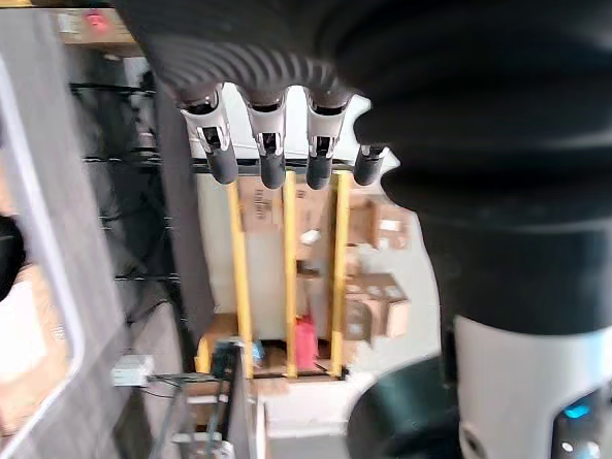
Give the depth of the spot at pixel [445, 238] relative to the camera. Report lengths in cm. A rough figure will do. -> The camera is 6 centimetres from the spot at pixel [445, 238].
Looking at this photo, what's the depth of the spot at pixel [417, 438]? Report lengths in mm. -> Its depth is about 111 millimetres.
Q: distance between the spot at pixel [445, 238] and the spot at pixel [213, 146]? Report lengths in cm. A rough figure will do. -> Best guess: 12 centimetres.
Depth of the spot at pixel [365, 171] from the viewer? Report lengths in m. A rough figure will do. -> I'd estimate 0.16 metres.
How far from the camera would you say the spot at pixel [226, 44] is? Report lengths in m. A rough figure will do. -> I'd estimate 0.07 metres.
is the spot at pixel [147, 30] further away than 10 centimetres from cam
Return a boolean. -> false
